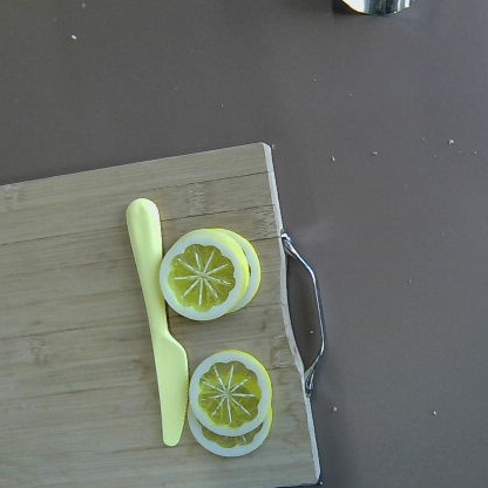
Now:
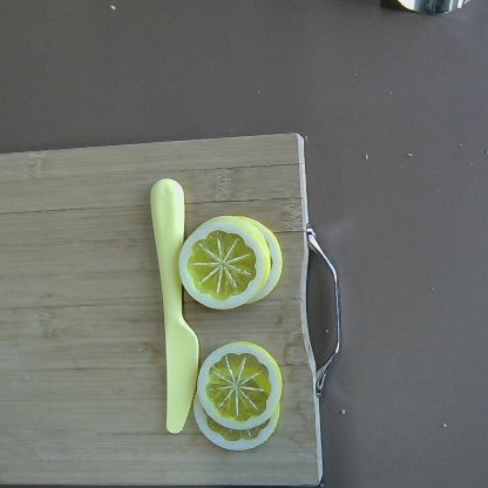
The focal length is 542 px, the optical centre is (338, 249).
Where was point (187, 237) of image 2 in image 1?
[165, 253]
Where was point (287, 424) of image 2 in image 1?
[281, 426]
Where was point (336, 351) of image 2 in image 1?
[321, 351]
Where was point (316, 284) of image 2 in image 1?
[296, 287]
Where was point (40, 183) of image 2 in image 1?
[18, 214]
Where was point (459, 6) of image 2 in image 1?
[406, 5]
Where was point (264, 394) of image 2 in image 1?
[255, 399]
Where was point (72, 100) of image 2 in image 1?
[42, 130]
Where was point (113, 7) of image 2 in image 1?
[74, 37]
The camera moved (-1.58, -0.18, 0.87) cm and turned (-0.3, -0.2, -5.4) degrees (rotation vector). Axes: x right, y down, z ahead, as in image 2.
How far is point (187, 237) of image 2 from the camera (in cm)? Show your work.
In image 1: (165, 253)
Lens distortion: small
With the camera's turn undone = (165, 253) rotated by (0.3, 0.2, 5.4) degrees = (168, 234)
Parallax in x = 168 − 187 = -19 px
Pixels from centre = 168 − 338 = -170 px
Depth = (focal length × move right − pixels from centre × move ahead) ÷ parallax = (542 × (-1.58) − (-170) × 0.87) ÷ (-19) = (-856.36 − (-147.9)) ÷ (-19) = -708.46 ÷ (-19) = 37.3 cm
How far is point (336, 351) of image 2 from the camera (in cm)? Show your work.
In image 1: (321, 351)
Lens distortion: small
With the camera's turn undone = (321, 351) rotated by (0.3, 0.2, 5.4) degrees = (314, 346)
Parallax in x = 314 − 336 = -22 px
Pixels from centre = 314 − 338 = -24 px
Depth = (focal length × move right − pixels from centre × move ahead) ÷ parallax = (542 × (-1.58) − (-24) × 0.87) ÷ (-22) = (-856.36 − (-20.88)) ÷ (-22) = -835.48 ÷ (-22) = 38.0 cm
